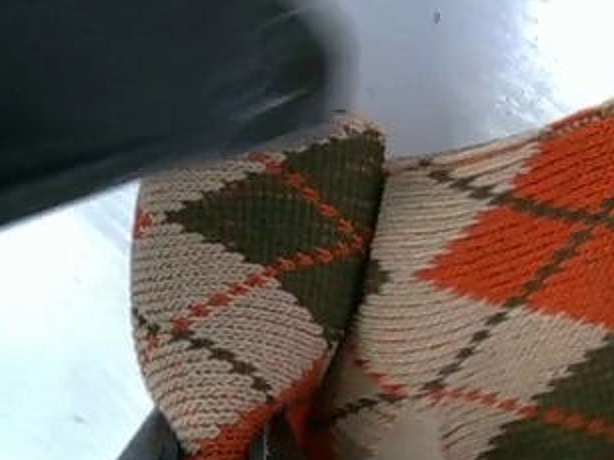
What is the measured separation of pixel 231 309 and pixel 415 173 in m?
0.040

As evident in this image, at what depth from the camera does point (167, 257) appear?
0.399 ft

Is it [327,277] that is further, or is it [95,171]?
[327,277]

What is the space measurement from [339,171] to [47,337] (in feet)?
0.320

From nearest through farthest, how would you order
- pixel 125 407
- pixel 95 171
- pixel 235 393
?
pixel 95 171 → pixel 235 393 → pixel 125 407

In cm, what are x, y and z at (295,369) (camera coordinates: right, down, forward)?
(-0.2, 2.2, 12.0)

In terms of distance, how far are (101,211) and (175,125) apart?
10.3 cm

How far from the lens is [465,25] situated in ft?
0.481

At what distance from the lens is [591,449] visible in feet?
0.403

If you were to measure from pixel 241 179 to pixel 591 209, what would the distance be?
5.4cm

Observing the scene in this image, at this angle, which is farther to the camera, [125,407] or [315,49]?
[125,407]

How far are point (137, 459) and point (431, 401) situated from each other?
50 mm

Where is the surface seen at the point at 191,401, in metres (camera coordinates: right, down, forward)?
(-0.017, 0.025, 0.114)

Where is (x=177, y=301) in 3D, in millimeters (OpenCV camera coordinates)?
(-20, 11, 119)

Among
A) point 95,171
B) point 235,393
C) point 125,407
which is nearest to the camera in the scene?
point 95,171

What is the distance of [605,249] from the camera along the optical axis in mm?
124

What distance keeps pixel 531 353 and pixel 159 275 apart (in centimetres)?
6.0

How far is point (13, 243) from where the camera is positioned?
192mm

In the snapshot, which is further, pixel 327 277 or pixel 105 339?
pixel 105 339

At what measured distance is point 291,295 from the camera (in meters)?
0.122

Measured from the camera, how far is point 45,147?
75 mm

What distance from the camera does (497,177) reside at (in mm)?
129

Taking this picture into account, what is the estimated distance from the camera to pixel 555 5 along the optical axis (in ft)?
0.461
